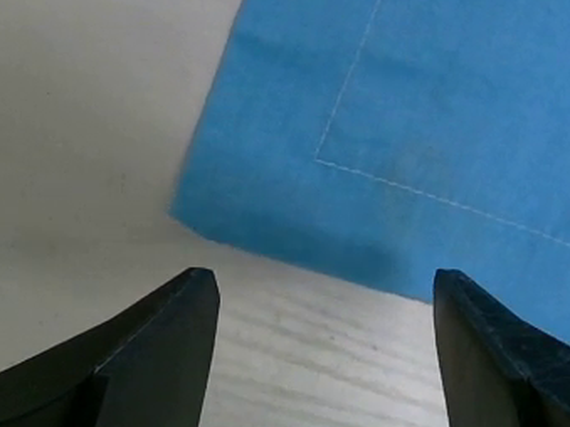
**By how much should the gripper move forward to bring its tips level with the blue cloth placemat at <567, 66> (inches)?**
1.8 in

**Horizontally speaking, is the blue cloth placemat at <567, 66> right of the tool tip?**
yes

